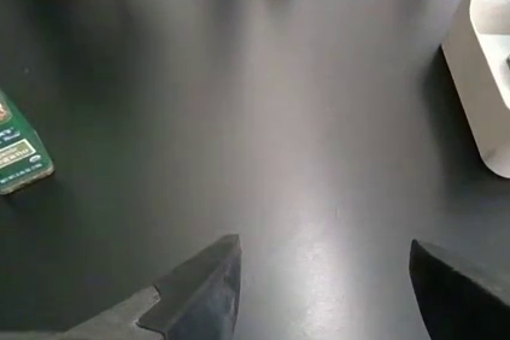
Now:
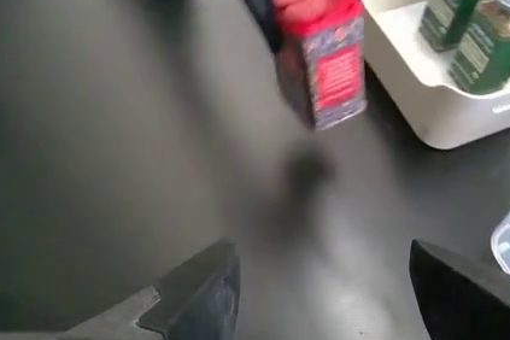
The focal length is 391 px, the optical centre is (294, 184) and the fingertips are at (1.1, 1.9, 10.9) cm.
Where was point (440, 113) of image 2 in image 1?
out of view
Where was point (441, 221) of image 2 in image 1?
[474, 244]
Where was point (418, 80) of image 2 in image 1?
[504, 103]
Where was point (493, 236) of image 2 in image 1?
out of view
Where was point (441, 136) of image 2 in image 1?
[505, 163]
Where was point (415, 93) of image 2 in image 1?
[495, 114]
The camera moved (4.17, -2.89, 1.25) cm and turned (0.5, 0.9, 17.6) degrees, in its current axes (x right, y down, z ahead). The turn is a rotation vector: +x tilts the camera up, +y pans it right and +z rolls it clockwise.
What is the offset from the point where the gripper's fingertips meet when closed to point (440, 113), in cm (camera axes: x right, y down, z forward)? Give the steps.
Same point in image 1: out of view, so can't triangulate
Depth ≈ 30.9 cm
Right of the camera = (x - centre x) · depth / focal length = (440 - 294) · 30.9 / 391 = 11.5 cm
Down from the camera = (y - centre y) · depth / focal length = (113 - 184) · 30.9 / 391 = -5.6 cm
From the fingertips = (right, down, depth) - fingertips = (11.5, -5.6, 30.9) - (1.1, 1.9, 10.9) = (10.4, -7.5, 20.0) cm
Would the fingertips close on that exact spot? no
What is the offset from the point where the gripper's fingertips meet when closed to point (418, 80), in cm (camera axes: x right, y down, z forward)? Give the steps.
Same point in image 1: (504, 103)
Lens distortion: small
Without the rotation = (504, 103) rotated by (-0.5, -0.9, -17.6) degrees = (462, 49)
Disparity in x = 462 - 418 = 44 px
Pixels from centre = 462 - 294 = 168 px
Depth = (focal length · move right - pixels from centre · move ahead) / disparity = (391 · 4.17 - 168 · 1.25) / 44 = (1630.47 - 210) / 44 = 1420.47 / 44 = 32.3 cm
Right of the camera = (x - centre x) · depth / focal length = (418 - 294) · 32.3 / 391 = 10.2 cm
Down from the camera = (y - centre y) · depth / focal length = (80 - 184) · 32.3 / 391 = -8.6 cm
From the fingertips = (right, down, depth) - fingertips = (10.2, -8.6, 32.3) - (1.1, 1.9, 10.9) = (9.1, -10.5, 21.4) cm
Would the fingertips close on that exact spot? no
